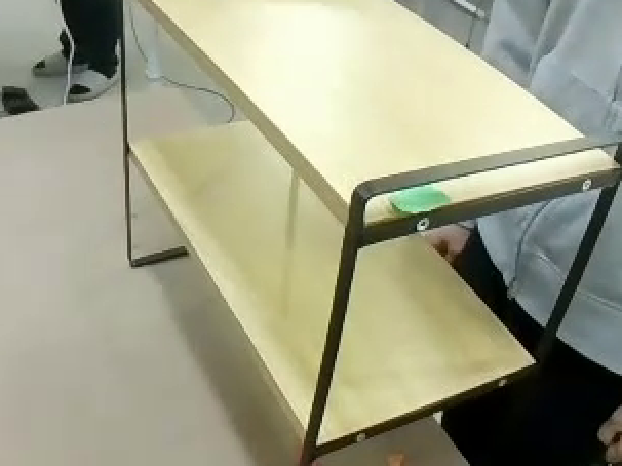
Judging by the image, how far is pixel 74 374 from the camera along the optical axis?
68.5cm

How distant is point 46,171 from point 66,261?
192 mm

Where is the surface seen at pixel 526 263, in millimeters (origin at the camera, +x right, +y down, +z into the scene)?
(248, 32, 826)

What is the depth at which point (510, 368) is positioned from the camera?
0.543 meters

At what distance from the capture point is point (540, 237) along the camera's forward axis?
79.7 cm

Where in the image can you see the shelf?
(362, 79)

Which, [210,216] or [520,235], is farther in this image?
[520,235]

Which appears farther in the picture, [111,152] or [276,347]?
[111,152]

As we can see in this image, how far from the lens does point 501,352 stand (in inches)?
21.91

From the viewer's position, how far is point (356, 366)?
526mm

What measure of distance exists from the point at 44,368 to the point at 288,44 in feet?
1.321

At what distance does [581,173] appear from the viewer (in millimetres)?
426

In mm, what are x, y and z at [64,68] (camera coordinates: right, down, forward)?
(-1074, -750, 3113)

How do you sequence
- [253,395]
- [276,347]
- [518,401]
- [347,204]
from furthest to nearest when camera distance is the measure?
[518,401] > [253,395] > [276,347] > [347,204]

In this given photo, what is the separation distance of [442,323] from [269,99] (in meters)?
0.236

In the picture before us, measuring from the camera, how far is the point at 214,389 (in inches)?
27.45

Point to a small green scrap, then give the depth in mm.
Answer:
(421, 200), 370 mm

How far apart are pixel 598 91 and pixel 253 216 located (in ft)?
1.217

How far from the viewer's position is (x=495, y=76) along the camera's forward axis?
0.515 metres
